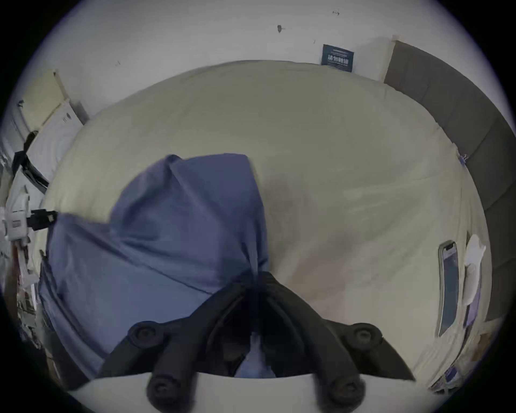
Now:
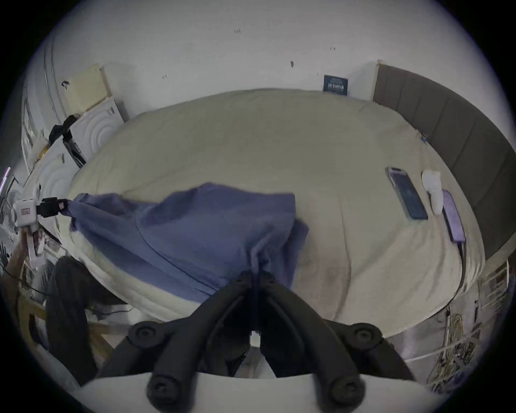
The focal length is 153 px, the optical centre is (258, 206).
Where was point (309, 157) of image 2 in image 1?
[323, 269]
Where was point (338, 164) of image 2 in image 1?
[380, 278]
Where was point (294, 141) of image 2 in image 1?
[289, 201]
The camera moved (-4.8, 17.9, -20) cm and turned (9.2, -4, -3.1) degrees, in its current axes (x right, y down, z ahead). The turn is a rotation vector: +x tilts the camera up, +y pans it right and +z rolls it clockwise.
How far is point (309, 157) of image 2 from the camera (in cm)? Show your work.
Match in image 1: (323, 269)
Lens distortion: too large to triangulate
Estimated depth ≈ 30.2 cm
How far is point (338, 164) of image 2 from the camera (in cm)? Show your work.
Match in image 1: (380, 278)
Lens distortion: too large to triangulate
Estimated depth ≈ 28.4 cm
